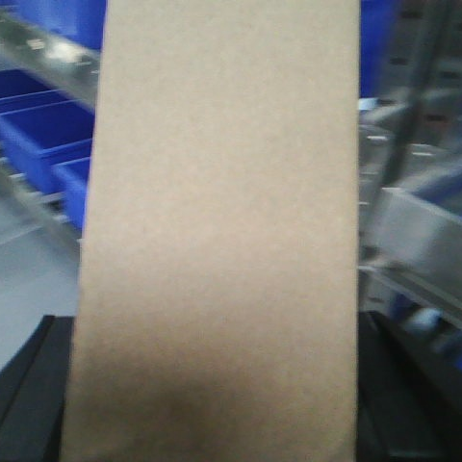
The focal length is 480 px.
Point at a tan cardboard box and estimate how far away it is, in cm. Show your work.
Pixel: (219, 231)
Endpoints: (85, 230), (356, 232)
Size in pixels = sqrt((356 - 85)^2 + (232 - 230)^2) = 271 px
Physical size ≈ 4.9 cm
Distance = focal length * physical size / size in pixels = 480 * 4.9 / 271 = 8.7 cm
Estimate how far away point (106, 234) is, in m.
0.086
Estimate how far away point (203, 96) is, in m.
0.090
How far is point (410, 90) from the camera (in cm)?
57.6
